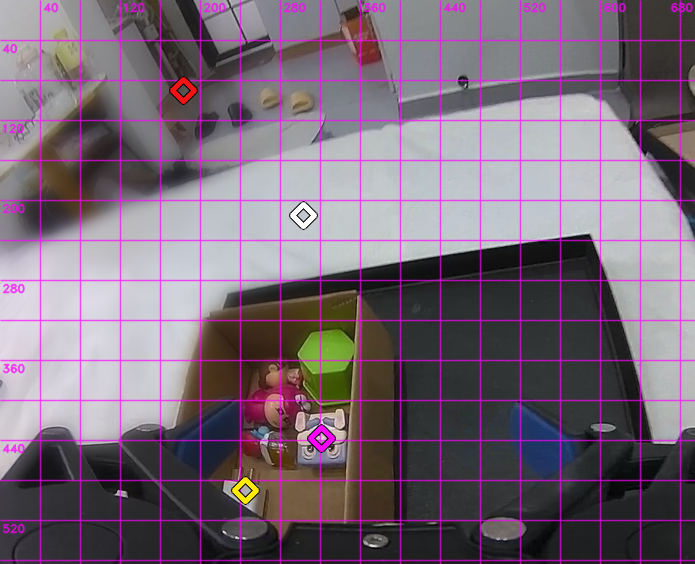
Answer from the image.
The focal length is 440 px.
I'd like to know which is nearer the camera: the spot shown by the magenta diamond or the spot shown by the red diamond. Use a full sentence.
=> In the depth comparison of the spot shown by the magenta diamond and the spot shown by the red diamond, the closer one is the spot shown by the magenta diamond.
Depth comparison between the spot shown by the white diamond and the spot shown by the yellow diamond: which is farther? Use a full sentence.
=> From the camera's viewpoint, the farther of the spot shown by the white diamond and the spot shown by the yellow diamond is the spot shown by the white diamond.
